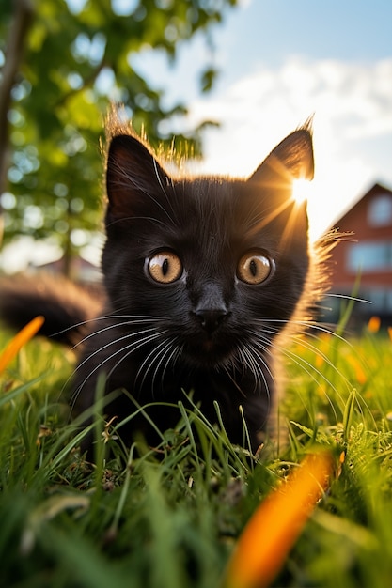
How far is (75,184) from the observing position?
43.5 ft

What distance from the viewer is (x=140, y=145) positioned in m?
1.72

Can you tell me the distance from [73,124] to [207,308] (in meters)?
4.84

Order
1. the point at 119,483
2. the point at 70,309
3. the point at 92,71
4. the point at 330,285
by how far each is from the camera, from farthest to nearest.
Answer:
the point at 92,71
the point at 70,309
the point at 330,285
the point at 119,483

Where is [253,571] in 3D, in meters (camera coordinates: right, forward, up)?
(0.06, 0.52, -0.30)

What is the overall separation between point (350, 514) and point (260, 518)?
8.0 inches

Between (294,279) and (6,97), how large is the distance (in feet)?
13.0

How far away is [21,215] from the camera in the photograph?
637 inches

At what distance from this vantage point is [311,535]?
680 millimetres

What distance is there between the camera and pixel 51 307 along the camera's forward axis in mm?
2668

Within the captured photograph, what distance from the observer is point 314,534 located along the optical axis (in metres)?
0.66

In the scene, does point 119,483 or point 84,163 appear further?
point 84,163

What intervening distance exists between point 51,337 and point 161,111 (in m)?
3.32

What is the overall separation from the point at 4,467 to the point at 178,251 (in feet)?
2.63

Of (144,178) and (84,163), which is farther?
(84,163)

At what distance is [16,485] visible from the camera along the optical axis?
88cm

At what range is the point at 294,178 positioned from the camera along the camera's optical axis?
1.76 m

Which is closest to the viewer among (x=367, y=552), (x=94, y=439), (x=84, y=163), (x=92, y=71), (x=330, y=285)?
(x=367, y=552)

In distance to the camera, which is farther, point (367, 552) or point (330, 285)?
point (330, 285)

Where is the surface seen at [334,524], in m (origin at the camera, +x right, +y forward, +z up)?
(0.18, 0.62, -0.30)

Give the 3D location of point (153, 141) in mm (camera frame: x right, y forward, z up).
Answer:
(-420, 4707, 1515)

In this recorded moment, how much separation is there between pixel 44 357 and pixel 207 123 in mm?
3658

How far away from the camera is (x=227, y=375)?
1640mm
